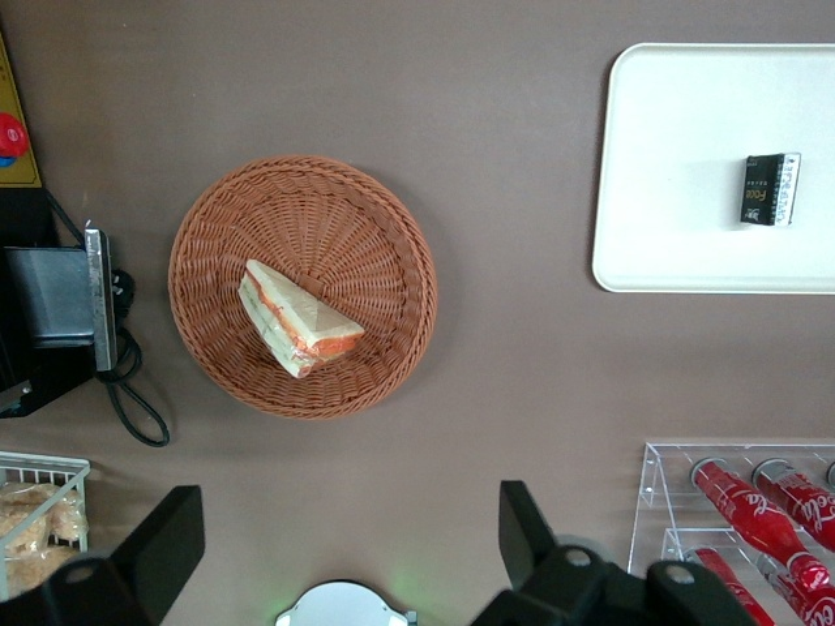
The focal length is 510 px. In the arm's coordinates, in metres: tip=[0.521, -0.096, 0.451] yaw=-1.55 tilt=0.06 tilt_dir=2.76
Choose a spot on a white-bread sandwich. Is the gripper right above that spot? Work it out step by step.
White-bread sandwich: at (305, 333)
Spot straight below the gripper: (416, 284)
Offset right in the picture ≈ -0.109 m
Offset up in the picture ≈ -0.035 m
Picture right, in the arm's axes = (cos(yaw), sin(yaw)) = (cos(-1.55), sin(-1.55)) = (0.021, -1.000)
Picture up, in the arm's axes = (-sin(yaw), cos(yaw)) = (1.000, 0.021)
Move = offset right * picture right + offset up * picture up = -0.109 * (0.021, -1.000) + (-0.035) * (1.000, 0.021) = (-0.037, 0.108) m
Goal = tip + move = (0.521, -0.096) + (-0.037, 0.108) = (0.484, 0.012) m
Length of the move = sqrt((-0.037)^2 + 0.108^2) = 0.114 m
Lined up (within 0.02 m)? 0.114 >= 0.02, so no
